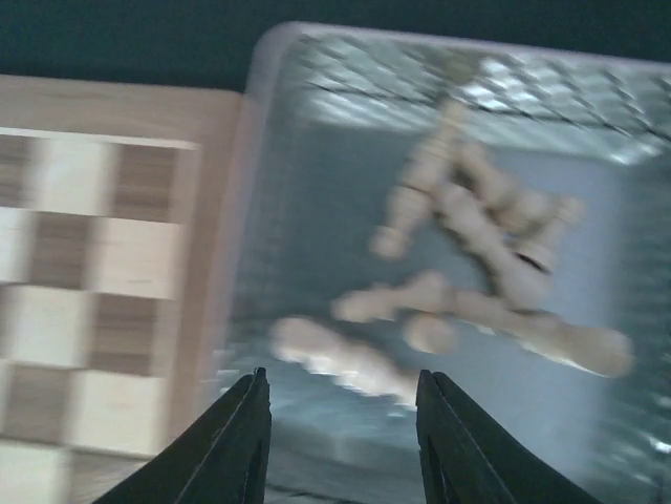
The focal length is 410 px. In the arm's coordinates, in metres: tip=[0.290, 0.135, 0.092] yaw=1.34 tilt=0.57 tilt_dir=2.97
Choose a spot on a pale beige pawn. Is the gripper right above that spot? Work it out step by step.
Pale beige pawn: pixel (522, 284)
Going straight down, the gripper lands at: (348, 359)
Gap right in the picture ≈ 0.067 m
Gap up in the picture ≈ 0.029 m
Picture right, in the arm's axes = (cos(yaw), sin(yaw)) = (cos(1.34), sin(1.34)) = (0.229, 0.973)
Picture up, in the arm's axes = (-sin(yaw), cos(yaw)) = (-0.973, 0.229)
Move = gap right × picture right + gap up × picture up = 0.067 × (0.229, 0.973) + 0.029 × (-0.973, 0.229) = (-0.013, 0.072) m
Target = tip + move = (0.290, 0.135) + (-0.013, 0.072) = (0.277, 0.207) m
Distance to move = √((-0.013)² + 0.072²) = 0.073 m
Lined up (within 0.02 m)? 0.073 ≥ 0.02, so no
